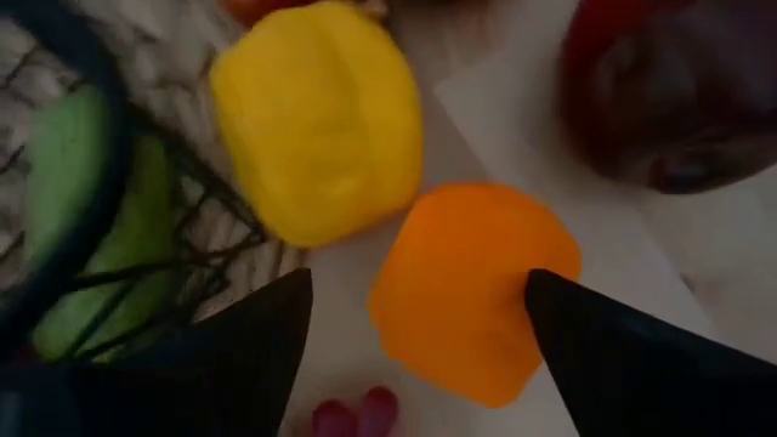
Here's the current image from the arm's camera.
If the yellow pepper near (x=323, y=115) and the orange near (x=472, y=291) got mixed up and traded places, where would the yellow pepper near (x=323, y=115) sit relative to the orange near (x=472, y=291) afterward, left or right? Return JSON.
=> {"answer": "right"}
Scanning the photo from the right edge inward, does the orange near (x=472, y=291) show up earlier than the yellow pepper near (x=323, y=115)? Return JSON.
=> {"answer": "yes"}
